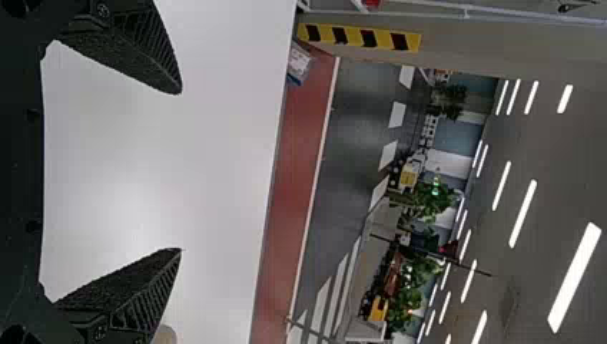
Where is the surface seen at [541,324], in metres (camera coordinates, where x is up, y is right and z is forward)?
(-1.875, 2.900, 3.738)

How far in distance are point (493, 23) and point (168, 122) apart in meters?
1.850

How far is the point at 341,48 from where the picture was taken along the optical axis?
2294 mm

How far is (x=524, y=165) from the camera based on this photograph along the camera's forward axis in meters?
6.212

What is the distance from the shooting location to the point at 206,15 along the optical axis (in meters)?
0.323

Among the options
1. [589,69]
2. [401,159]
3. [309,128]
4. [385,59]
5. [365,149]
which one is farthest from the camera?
[401,159]

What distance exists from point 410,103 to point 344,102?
18.431 feet

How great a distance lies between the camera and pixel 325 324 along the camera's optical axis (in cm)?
558.6

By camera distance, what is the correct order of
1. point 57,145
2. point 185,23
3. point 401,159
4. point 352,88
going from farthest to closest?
point 401,159
point 352,88
point 185,23
point 57,145

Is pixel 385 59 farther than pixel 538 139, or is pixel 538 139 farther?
pixel 538 139

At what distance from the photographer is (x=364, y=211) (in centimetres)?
637.7

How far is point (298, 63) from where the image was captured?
6.503 feet

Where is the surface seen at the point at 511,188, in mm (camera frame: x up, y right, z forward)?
(-388, 4525, 6686)

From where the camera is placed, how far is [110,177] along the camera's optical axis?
0.902 feet

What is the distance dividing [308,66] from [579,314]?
355.7 centimetres

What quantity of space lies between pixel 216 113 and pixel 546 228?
214.62 inches

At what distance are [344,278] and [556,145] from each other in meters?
4.264

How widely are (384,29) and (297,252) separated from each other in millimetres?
2504

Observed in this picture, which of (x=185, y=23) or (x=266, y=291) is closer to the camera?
(x=185, y=23)

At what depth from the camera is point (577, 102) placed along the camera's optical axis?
4504 millimetres

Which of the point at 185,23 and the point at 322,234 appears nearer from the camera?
the point at 185,23

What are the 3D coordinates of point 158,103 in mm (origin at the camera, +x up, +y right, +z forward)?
(65, -141, 300)

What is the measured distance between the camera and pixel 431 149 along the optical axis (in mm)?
14062
